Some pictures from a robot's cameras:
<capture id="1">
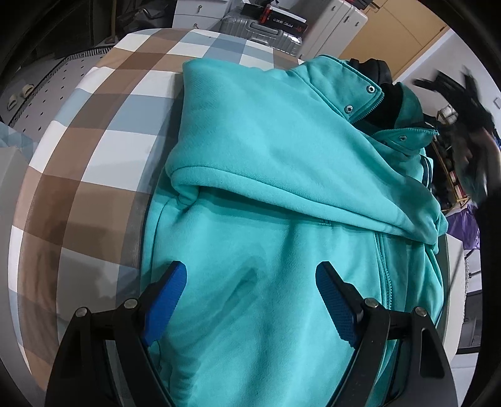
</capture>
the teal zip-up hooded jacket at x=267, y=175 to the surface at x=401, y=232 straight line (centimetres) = 21
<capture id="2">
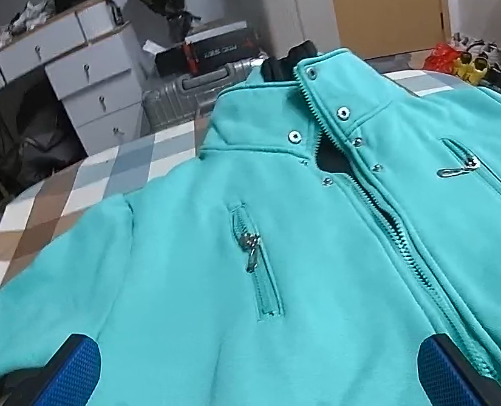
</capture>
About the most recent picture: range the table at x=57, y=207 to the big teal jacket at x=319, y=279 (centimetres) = 31
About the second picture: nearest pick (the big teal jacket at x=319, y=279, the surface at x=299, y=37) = big teal jacket at x=319, y=279
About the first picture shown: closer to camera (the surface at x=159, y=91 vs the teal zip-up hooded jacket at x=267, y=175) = teal zip-up hooded jacket at x=267, y=175
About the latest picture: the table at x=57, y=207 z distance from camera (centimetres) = 37
